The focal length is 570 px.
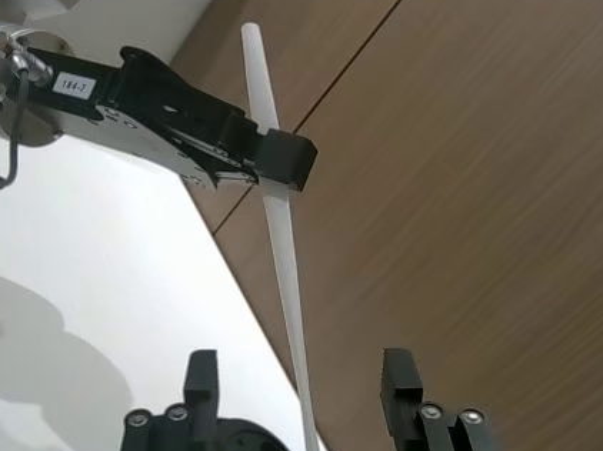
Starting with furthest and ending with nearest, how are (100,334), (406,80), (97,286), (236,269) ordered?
(236,269), (406,80), (97,286), (100,334)

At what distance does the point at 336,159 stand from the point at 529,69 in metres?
0.226

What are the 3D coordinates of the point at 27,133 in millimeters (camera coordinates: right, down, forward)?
(-144, -49, 288)

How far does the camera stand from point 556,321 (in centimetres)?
45.8

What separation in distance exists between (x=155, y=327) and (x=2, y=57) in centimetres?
32.7

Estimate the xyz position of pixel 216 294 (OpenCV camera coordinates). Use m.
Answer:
(-0.102, 0.083, 0.668)

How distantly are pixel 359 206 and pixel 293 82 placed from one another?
207 millimetres

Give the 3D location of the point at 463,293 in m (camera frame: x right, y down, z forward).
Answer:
(0.146, 0.062, 0.518)

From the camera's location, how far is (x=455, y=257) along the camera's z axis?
53.2 cm

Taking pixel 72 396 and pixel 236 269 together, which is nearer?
pixel 72 396

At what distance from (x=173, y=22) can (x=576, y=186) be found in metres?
0.673

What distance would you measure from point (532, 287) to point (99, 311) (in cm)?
37.4

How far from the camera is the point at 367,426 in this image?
1.799 feet

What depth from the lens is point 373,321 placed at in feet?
1.889

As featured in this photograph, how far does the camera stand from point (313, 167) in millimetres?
686

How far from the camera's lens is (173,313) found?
574 mm

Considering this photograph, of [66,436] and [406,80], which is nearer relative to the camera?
[66,436]

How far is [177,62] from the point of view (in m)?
0.941

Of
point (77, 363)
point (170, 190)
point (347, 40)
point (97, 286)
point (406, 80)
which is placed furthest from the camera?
point (170, 190)

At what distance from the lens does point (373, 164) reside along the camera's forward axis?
0.625 m

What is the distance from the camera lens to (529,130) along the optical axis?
1.676 ft

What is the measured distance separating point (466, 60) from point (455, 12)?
0.059m
